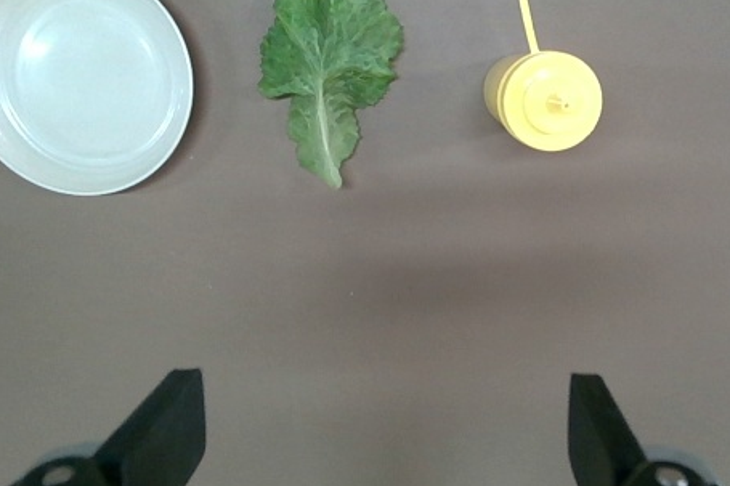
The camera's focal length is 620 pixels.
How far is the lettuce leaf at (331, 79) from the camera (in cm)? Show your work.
True size ≈ 11.1 cm
Edge pixels: (262, 44), (376, 102)
Apparent size = √((376 − 262)² + (102 − 44)²) = 128 px
Depth = focal length × true size / apparent size = 620 × 11.1 / 128 = 53.8 cm
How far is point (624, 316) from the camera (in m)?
0.577
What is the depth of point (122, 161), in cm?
54.6
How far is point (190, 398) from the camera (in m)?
0.142
